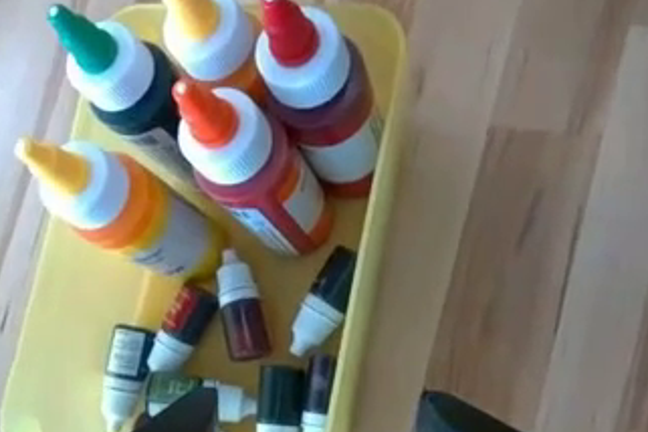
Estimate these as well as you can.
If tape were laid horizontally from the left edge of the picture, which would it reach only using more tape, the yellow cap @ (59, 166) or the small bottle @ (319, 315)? the small bottle
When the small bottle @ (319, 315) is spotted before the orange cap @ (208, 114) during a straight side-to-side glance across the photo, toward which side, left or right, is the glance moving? left
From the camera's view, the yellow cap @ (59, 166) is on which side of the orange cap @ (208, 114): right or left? left
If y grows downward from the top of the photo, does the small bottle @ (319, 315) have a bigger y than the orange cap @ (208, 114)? yes
